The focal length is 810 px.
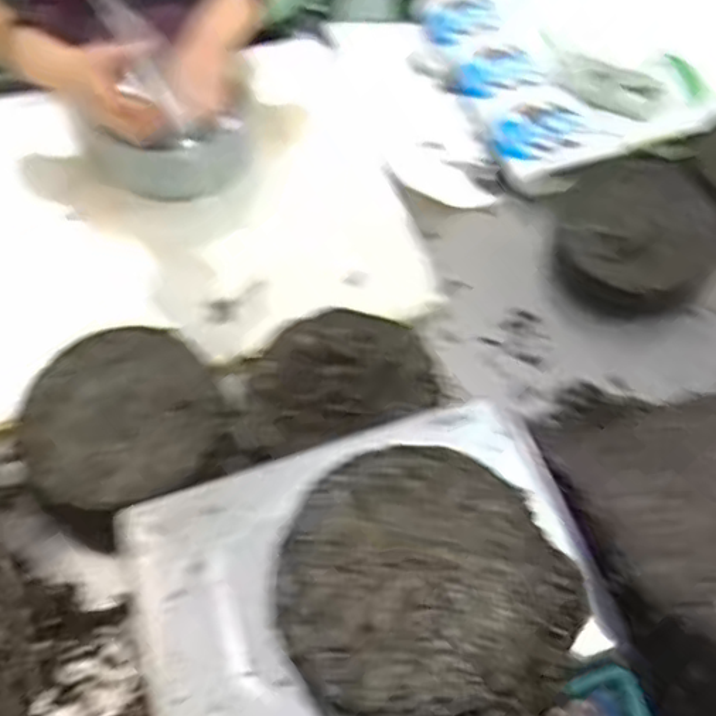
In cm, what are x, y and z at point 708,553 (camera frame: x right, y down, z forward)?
(23.4, 13.1, 52.3)

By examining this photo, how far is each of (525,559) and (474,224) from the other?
1.773 feet

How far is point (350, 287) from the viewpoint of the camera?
956mm

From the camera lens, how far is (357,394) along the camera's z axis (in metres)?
0.806

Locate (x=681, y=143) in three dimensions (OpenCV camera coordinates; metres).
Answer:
(0.431, -0.286, 1.049)

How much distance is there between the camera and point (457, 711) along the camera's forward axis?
1.705ft

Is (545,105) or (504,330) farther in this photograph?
(545,105)

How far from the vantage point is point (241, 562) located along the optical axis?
0.599 m

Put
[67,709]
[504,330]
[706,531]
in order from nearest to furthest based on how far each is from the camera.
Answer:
1. [706,531]
2. [67,709]
3. [504,330]

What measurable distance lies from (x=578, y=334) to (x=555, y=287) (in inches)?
2.52

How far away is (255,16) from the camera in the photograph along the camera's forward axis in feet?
3.683

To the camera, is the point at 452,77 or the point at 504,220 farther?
the point at 452,77

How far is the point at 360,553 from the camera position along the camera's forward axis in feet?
1.910

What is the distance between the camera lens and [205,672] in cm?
56.1

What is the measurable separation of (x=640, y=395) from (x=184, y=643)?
53.8 centimetres

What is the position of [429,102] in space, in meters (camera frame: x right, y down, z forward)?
(0.102, -0.362, 1.144)

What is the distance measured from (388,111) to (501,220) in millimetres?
261

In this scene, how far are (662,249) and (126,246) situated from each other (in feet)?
2.334

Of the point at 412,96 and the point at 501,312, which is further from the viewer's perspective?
the point at 412,96

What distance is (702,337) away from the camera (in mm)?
898

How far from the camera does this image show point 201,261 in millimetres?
1136

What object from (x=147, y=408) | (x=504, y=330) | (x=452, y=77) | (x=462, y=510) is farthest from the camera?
(x=452, y=77)

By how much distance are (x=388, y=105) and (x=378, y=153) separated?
0.330 ft
